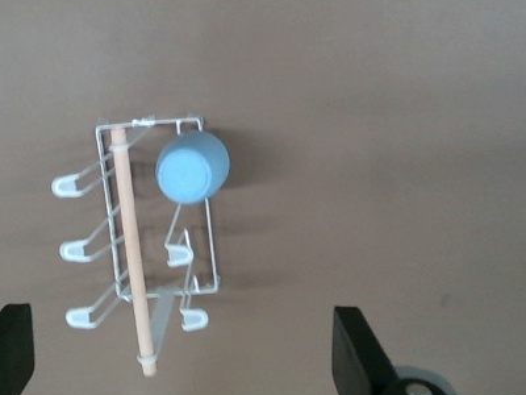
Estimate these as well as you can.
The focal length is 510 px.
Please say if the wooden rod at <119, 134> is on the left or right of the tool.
left
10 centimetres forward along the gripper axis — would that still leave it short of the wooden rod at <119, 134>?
yep
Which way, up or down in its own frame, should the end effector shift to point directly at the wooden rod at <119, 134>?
up
